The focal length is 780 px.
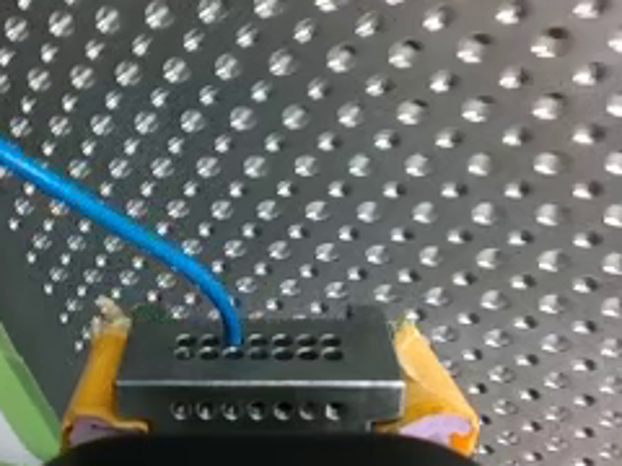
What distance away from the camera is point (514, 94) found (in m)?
0.238

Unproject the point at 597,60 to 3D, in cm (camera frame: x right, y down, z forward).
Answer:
(7.9, -4.8, 22.5)

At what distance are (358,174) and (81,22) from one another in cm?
10.9

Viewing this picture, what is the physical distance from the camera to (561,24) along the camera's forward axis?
0.221 metres

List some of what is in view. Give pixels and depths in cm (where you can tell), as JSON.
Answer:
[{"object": "perforated table", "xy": [535, 104], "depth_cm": 23.8}, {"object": "blue cable", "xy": [16, 159]}]

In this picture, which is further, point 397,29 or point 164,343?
point 397,29

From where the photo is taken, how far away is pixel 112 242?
339 mm

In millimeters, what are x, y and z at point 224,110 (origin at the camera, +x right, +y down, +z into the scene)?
(-30, -43, 271)

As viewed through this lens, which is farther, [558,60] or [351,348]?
[558,60]

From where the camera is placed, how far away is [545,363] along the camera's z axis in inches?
12.02

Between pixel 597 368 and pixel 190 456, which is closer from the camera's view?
pixel 190 456

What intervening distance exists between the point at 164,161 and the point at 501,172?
126 mm

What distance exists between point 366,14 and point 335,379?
0.497 ft

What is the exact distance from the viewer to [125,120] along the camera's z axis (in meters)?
0.287

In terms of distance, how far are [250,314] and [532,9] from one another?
0.176 m

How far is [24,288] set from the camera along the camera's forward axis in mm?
378

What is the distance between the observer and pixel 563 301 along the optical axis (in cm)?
28.6

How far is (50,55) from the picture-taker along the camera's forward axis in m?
0.282
